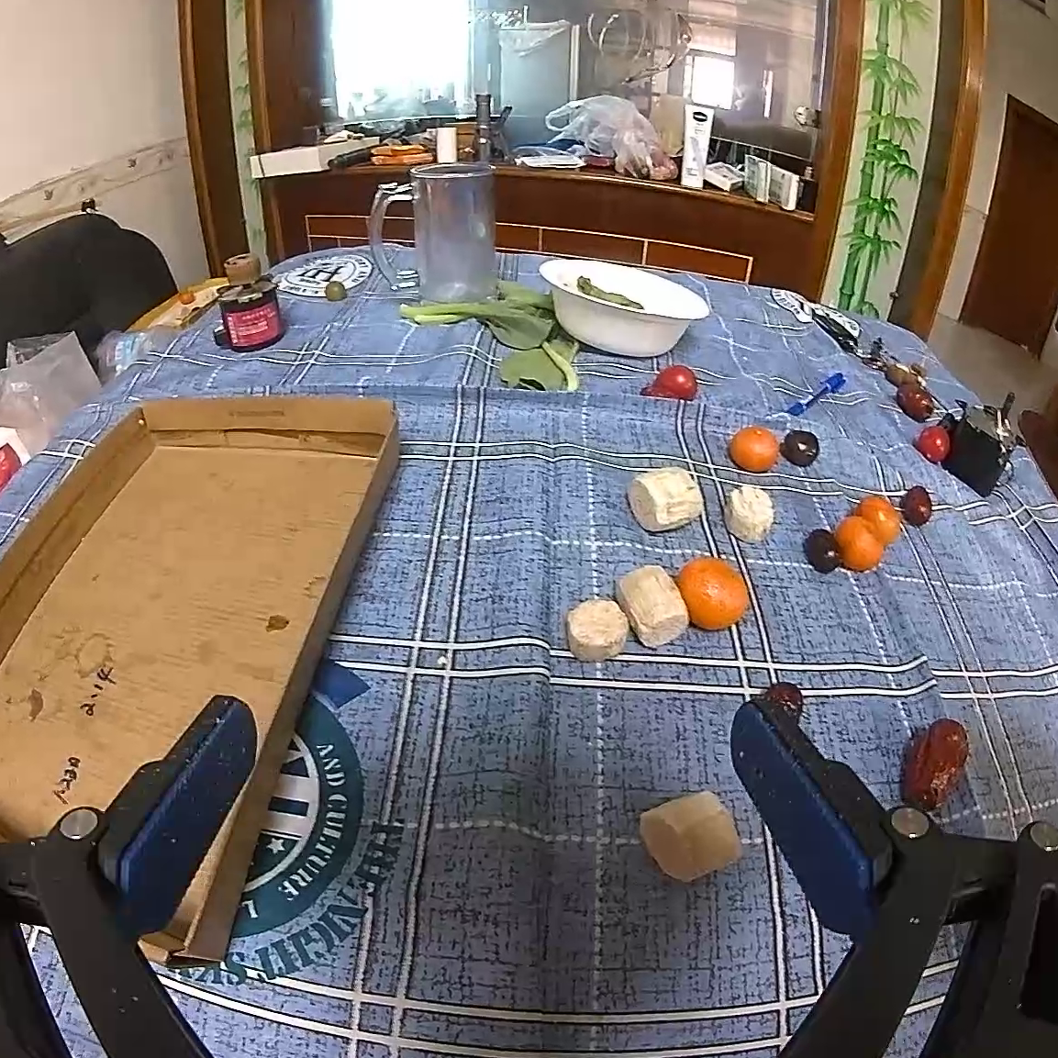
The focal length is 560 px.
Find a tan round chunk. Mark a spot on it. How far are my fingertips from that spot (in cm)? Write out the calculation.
Where the fingertips would meet: at (494, 680), depth ≈ 13.1 cm
Tan round chunk: at (596, 627), depth ≈ 24.0 cm
Forward = object depth - fingertip depth = 24.0 - 13.1 = 10.9 cm
Right of the fingertips ≈ 4.4 cm
Down from the fingertips ≈ 0.6 cm
Straight-line distance = √(forward² + right² + down²) = √(10.9² + 4.4² + 0.6²) = 11.8 cm
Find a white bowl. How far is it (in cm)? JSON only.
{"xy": [601, 324], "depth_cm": 42.7}
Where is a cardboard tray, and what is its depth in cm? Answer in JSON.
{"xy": [183, 568], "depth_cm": 27.5}
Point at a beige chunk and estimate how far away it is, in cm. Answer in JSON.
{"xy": [688, 833], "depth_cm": 16.2}
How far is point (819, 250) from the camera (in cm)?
81.3
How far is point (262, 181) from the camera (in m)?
1.090
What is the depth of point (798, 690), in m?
0.214
